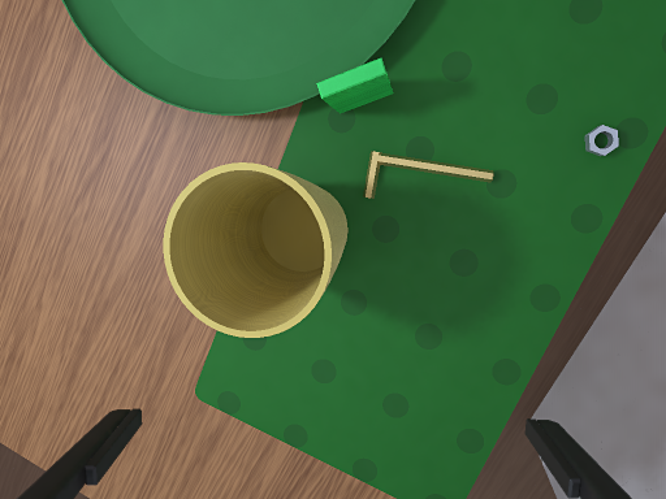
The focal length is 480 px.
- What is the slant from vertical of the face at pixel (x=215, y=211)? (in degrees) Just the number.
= 5
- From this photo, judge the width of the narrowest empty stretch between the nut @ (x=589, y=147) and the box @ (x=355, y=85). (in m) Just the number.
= 0.12
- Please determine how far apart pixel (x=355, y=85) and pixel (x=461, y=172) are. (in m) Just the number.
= 0.09
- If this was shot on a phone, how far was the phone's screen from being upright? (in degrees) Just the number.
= 77
